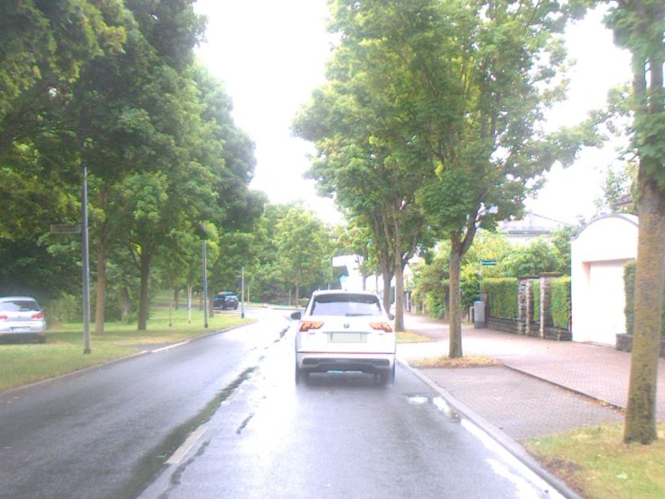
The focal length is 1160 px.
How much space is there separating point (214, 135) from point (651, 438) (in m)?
32.1

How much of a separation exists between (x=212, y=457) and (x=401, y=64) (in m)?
18.2

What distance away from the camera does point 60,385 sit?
19.9m

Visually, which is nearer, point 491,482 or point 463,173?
point 491,482

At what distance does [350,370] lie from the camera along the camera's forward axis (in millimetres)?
19713

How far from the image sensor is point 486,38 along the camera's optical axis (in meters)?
25.9

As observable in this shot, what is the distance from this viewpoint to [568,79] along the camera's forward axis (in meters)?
24.6

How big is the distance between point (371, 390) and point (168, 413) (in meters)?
4.99

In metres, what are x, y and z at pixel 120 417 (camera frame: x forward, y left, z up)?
(14.63, 2.69, -2.03)

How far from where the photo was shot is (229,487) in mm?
9106

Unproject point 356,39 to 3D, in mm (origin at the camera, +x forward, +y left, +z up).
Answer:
(26804, -567, 4587)

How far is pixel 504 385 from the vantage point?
19745 mm

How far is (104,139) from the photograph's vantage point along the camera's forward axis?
978 inches

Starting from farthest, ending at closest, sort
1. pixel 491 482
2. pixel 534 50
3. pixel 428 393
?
1. pixel 534 50
2. pixel 428 393
3. pixel 491 482

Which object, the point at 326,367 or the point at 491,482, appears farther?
the point at 326,367

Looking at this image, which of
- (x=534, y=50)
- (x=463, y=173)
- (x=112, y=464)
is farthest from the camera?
(x=463, y=173)

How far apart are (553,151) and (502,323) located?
24.2 metres

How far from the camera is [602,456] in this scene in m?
10.3

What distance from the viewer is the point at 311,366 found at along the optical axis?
1974cm

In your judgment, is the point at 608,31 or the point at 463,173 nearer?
the point at 608,31

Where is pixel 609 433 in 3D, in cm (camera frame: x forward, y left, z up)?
(1175, -283, -179)

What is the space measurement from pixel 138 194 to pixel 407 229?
11.3 meters

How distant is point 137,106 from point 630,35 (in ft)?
45.0
